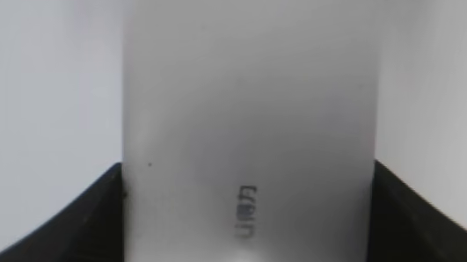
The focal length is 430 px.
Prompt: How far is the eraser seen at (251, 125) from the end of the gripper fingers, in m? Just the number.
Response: 0.03

